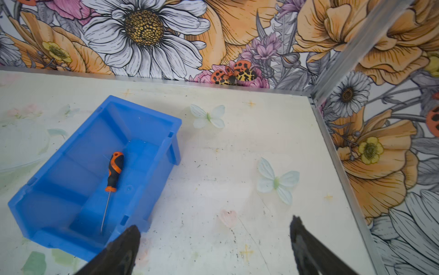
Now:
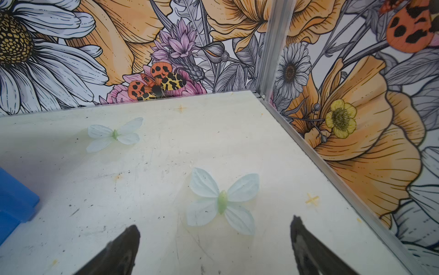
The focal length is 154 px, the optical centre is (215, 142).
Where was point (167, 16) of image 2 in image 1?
[264, 29]
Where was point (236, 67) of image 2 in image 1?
[302, 74]
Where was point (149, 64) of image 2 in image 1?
[234, 60]
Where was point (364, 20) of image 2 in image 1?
[420, 94]
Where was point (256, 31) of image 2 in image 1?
[333, 50]
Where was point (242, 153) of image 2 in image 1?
[291, 155]
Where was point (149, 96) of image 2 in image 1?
[224, 82]
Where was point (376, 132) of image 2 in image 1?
[388, 170]
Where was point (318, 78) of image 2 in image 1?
[368, 114]
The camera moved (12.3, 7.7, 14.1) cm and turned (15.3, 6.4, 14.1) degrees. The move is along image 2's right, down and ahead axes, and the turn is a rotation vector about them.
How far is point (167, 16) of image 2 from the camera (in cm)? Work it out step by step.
Match in image 1: (264, 29)
Lens distortion: small, but non-square pixels can throw off triangulation
Estimated depth ~ 33.3 cm
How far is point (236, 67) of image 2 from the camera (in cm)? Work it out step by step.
Match in image 1: (302, 74)
Lens distortion: small, but non-square pixels can throw off triangulation
Estimated depth ~ 43.4 cm
